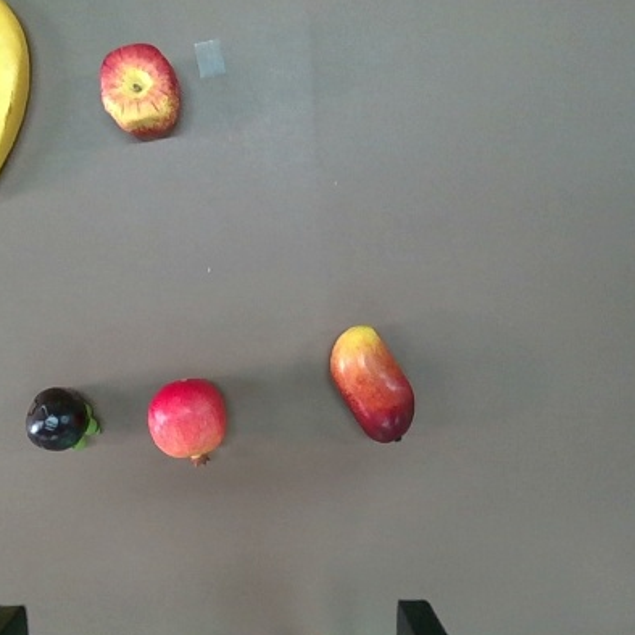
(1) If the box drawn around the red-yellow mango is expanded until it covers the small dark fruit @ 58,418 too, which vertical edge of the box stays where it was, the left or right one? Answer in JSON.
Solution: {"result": "right"}
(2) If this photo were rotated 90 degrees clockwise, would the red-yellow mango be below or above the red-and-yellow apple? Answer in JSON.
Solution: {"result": "below"}
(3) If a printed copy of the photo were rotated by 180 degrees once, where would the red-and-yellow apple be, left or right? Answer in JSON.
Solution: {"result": "right"}
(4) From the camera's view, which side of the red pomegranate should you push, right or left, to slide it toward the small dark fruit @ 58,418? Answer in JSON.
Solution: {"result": "right"}
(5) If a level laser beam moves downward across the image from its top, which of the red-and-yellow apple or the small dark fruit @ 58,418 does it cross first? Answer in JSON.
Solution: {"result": "the red-and-yellow apple"}
